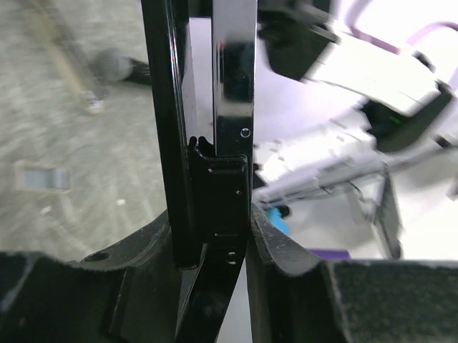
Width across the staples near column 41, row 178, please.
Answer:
31 millimetres.
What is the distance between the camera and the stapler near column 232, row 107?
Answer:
97 millimetres.
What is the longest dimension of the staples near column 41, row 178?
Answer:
58 millimetres.
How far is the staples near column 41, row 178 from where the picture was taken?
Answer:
310 millimetres.
